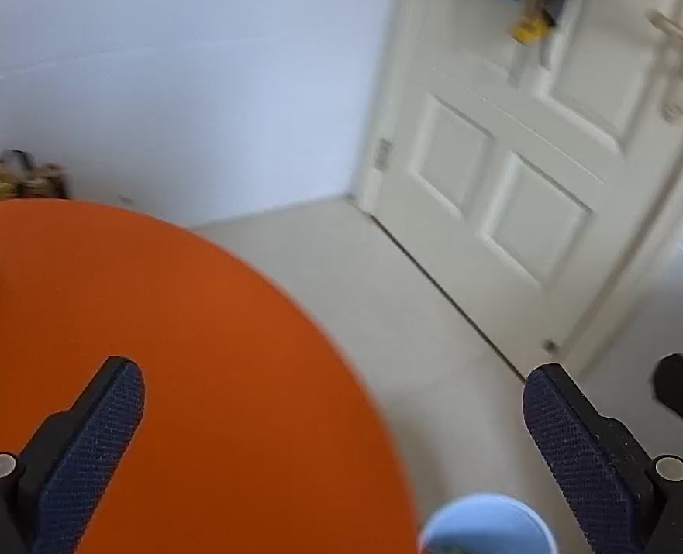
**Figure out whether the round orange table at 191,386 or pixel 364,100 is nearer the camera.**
the round orange table at 191,386

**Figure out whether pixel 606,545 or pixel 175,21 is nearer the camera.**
pixel 606,545

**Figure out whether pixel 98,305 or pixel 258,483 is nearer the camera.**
pixel 258,483

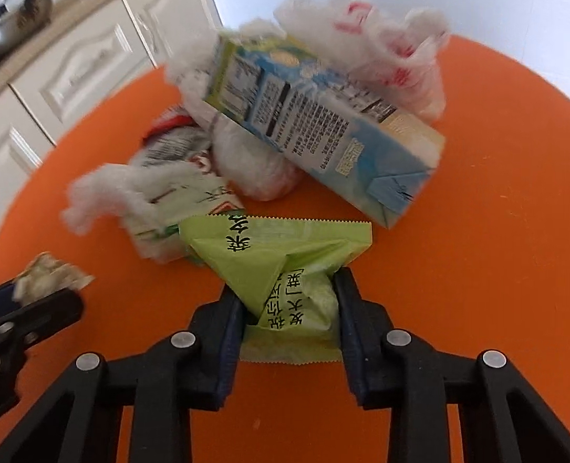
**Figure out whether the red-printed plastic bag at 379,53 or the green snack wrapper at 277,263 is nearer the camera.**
the green snack wrapper

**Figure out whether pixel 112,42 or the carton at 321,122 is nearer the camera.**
the carton at 321,122

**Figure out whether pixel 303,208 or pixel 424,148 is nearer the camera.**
pixel 424,148

